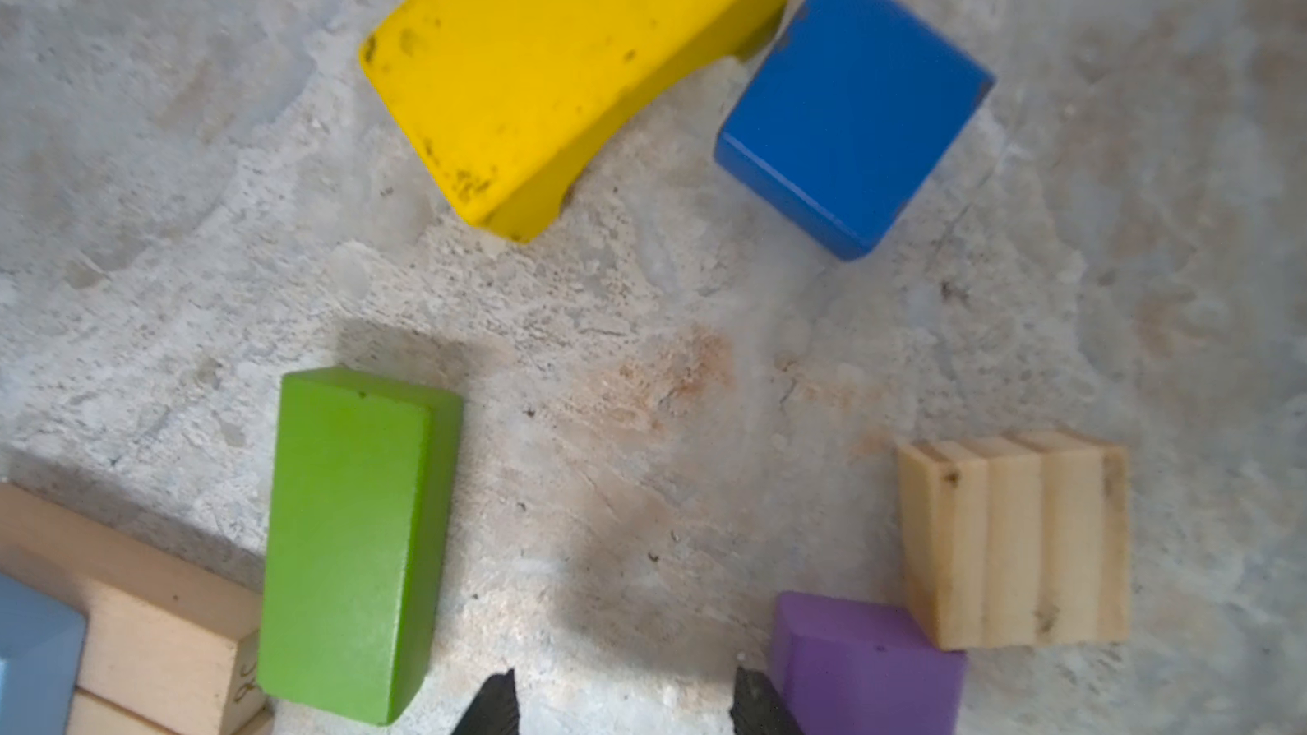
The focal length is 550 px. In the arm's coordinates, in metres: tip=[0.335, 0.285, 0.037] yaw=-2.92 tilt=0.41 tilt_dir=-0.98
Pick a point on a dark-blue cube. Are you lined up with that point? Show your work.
Dark-blue cube: pixel (862, 96)
Going straight down, the gripper lands at: (632, 646)
Gap right in the image ~ 0.037 m
Gap up in the image ~ 0.092 m
Image right, in the arm's axes = (cos(yaw), sin(yaw)) = (cos(-2.92), sin(-2.92)) = (-0.976, -0.220)
Image up, in the arm's axes = (-sin(yaw), cos(yaw)) = (0.220, -0.976)
Move = gap right * image right + gap up * image up = 0.037 * (-0.976, -0.220) + 0.092 * (0.220, -0.976) = (-0.016, -0.098) m
Goal = tip + move = (0.335, 0.285) + (-0.016, -0.098) = (0.319, 0.187) m
Distance to move = sqrt((-0.016)**2 + (-0.098)**2) = 0.099 m
Lined up (within 0.02 m)? 0.099 >= 0.02, so no
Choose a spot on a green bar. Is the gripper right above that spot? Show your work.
Green bar: pixel (369, 432)
Going straight down, the gripper lands at: (632, 646)
Gap right in the image ~ -0.045 m
Gap up in the image ~ 0.043 m
Image right, in the arm's axes = (cos(yaw), sin(yaw)) = (cos(-2.92), sin(-2.92)) = (-0.976, -0.220)
Image up, in the arm's axes = (-sin(yaw), cos(yaw)) = (0.220, -0.976)
Move = gap right * image right + gap up * image up = -0.045 * (-0.976, -0.220) + 0.043 * (0.220, -0.976) = (0.053, -0.032) m
Goal = tip + move = (0.335, 0.285) + (0.053, -0.032) = (0.388, 0.253) m
Distance to move = sqrt(0.053**2 + (-0.032)**2) = 0.062 m
Lined up (within 0.02 m)? 0.062 >= 0.02, so no
